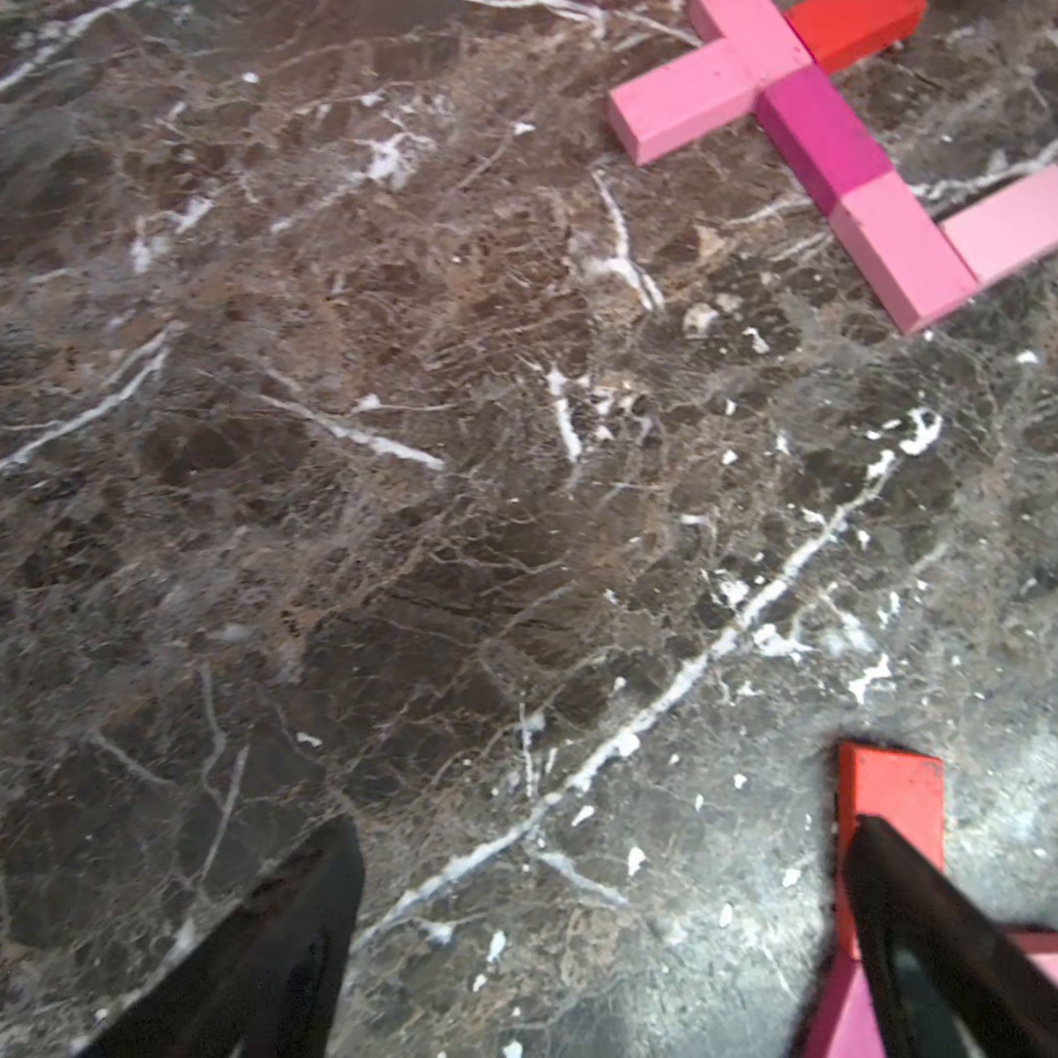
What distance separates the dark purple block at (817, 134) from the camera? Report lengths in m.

0.257 meters

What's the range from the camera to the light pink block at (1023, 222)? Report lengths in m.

0.247 meters

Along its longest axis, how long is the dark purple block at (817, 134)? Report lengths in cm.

5.9 centimeters

